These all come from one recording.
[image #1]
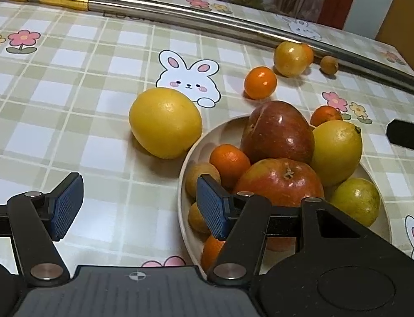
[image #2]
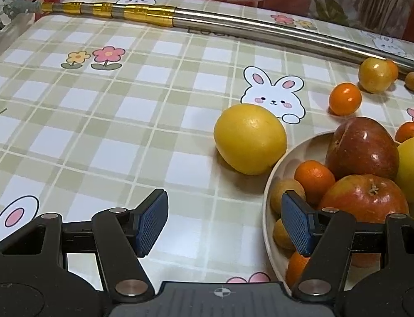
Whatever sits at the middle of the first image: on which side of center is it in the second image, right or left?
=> right
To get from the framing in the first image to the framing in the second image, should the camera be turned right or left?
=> left
